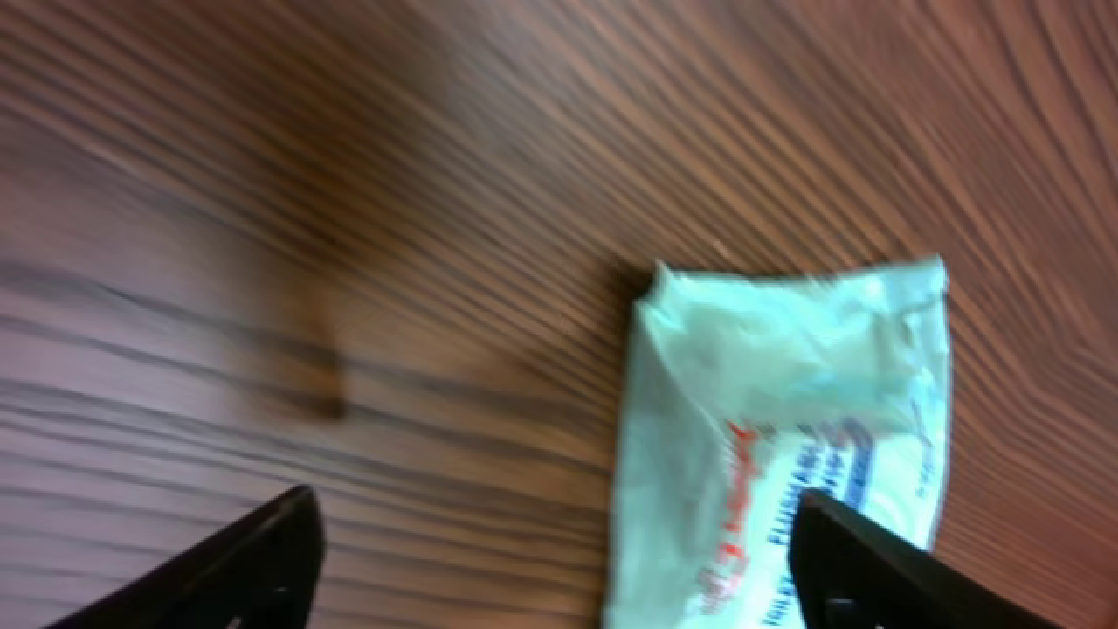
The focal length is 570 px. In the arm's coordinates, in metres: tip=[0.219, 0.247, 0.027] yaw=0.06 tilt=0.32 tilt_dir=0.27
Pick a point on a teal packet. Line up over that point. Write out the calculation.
Teal packet: pixel (790, 369)
Spot straight below the gripper: (506, 416)
Gap right in the image ≈ 0.070 m
Gap up in the image ≈ 0.005 m
Image right, in the arm's axes = (cos(yaw), sin(yaw)) = (cos(0.06), sin(0.06)) = (0.998, 0.060)
Image up, in the arm's axes = (-sin(yaw), cos(yaw)) = (-0.060, 0.998)
Move = gap right × image right + gap up × image up = 0.070 × (0.998, 0.060) + 0.005 × (-0.060, 0.998) = (0.070, 0.009) m
New position = tip + move = (0.219, 0.247) + (0.070, 0.009) = (0.289, 0.256) m
Length of the move = √(0.070² + 0.009²) = 0.071 m
Lined up before the move (within 0.02 m)? 0.071 ≥ 0.02, so no
